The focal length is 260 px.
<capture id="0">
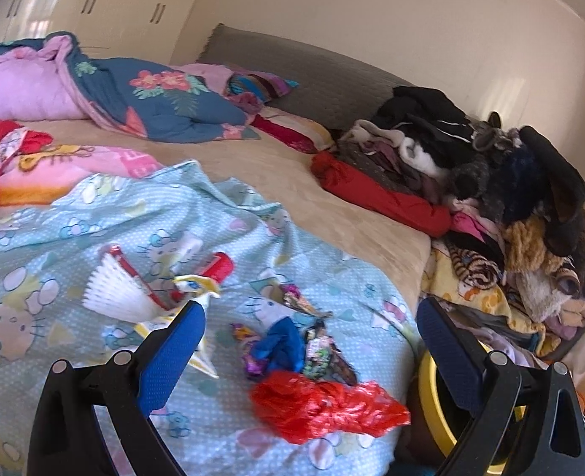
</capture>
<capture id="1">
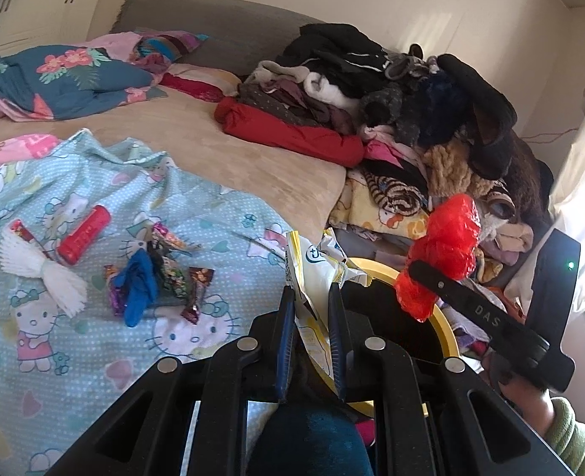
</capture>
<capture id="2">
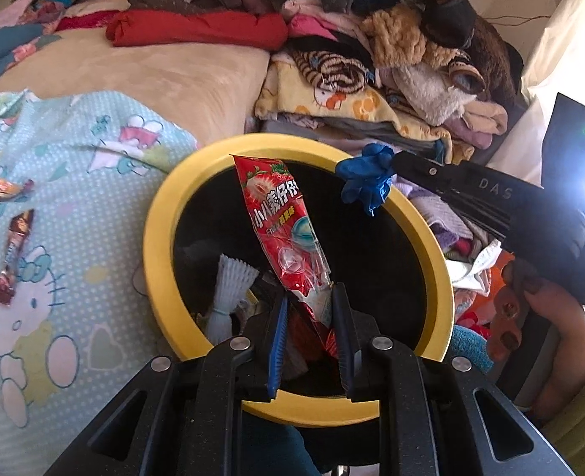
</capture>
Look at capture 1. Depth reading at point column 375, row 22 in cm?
115 cm

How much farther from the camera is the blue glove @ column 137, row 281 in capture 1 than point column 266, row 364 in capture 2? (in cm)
15 cm

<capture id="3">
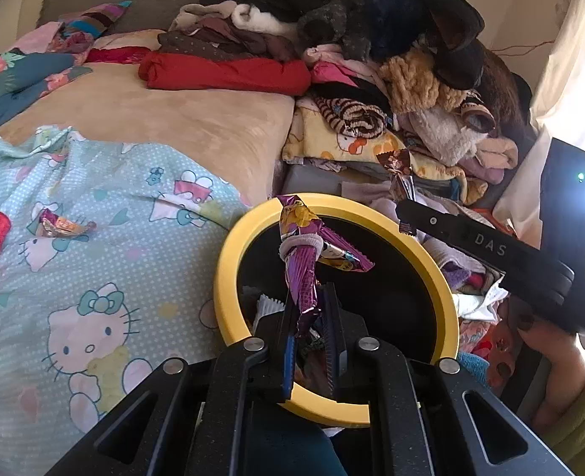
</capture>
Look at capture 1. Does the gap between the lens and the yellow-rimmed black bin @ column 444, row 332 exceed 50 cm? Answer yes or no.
no

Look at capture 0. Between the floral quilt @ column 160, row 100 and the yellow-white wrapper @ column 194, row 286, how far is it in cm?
70 cm

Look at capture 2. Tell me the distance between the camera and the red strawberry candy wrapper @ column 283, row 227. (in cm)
12 cm

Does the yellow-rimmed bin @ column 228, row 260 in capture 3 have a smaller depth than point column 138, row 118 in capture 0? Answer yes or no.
yes

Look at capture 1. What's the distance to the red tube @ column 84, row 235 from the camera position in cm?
25 cm

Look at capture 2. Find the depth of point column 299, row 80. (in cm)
65 cm

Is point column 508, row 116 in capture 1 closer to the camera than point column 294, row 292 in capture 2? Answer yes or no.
no

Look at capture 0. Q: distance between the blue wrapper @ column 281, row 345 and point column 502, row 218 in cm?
89 cm

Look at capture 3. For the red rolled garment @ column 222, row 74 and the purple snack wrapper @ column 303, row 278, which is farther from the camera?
the red rolled garment

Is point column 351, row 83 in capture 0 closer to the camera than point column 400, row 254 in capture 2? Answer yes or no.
no

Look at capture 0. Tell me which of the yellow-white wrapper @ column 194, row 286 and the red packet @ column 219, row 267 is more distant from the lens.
the red packet

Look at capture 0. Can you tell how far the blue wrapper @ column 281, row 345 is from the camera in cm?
22 cm

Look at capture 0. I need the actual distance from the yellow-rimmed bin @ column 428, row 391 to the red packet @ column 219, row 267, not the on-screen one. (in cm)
31 cm

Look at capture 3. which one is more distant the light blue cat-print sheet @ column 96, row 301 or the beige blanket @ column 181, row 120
the beige blanket

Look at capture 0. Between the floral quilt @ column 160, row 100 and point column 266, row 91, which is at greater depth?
point column 266, row 91

